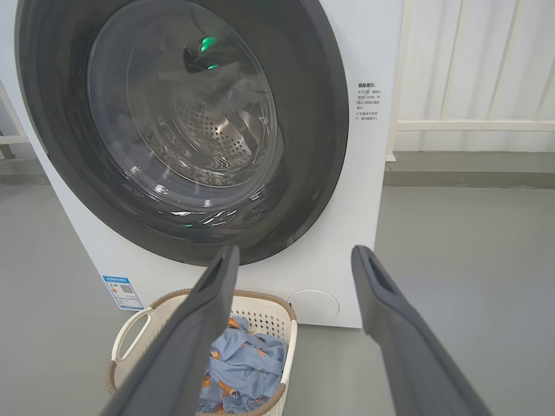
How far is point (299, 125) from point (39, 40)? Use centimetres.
35.7

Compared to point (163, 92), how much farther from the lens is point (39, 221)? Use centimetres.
70.5

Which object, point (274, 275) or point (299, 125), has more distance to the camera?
point (274, 275)

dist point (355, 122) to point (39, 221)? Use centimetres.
130.8

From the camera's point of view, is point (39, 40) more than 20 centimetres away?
Yes

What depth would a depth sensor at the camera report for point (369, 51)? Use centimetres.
33.0

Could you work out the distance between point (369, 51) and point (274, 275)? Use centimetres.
39.5

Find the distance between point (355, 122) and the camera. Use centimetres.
37.5

